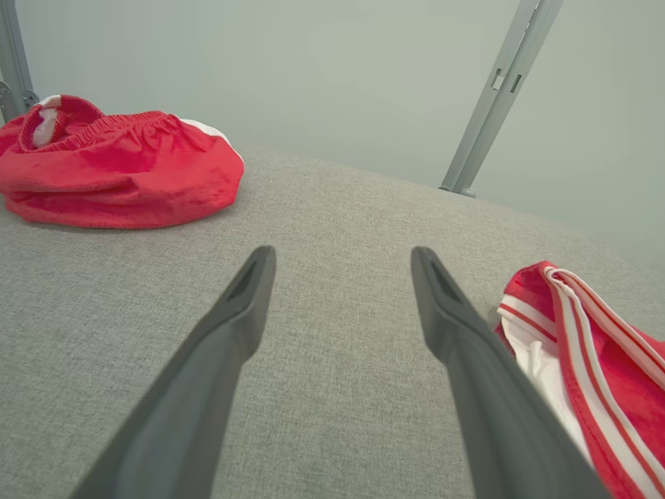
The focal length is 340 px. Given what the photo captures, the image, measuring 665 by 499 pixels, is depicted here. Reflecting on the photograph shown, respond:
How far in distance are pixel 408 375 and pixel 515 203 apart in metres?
0.738

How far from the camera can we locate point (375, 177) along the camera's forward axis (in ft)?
1.475

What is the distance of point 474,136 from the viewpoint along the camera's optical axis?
2.381 ft

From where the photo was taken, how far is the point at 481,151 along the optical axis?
0.747m

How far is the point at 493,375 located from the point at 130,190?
25.9cm

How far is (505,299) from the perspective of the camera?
0.247 metres

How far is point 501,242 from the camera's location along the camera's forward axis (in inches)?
14.32

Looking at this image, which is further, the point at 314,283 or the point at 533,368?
the point at 314,283

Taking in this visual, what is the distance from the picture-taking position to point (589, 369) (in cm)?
19.2

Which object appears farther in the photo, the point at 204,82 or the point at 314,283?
the point at 204,82

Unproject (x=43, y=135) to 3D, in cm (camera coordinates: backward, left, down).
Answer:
(-30.0, 26.6, -10.5)

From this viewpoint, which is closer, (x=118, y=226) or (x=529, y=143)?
(x=118, y=226)

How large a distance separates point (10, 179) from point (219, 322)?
10.00 inches

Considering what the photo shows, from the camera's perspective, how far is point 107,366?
185mm

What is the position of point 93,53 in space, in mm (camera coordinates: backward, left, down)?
(-683, 506, -416)

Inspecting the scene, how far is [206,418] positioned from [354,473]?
14.0 centimetres

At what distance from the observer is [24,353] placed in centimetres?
18.1
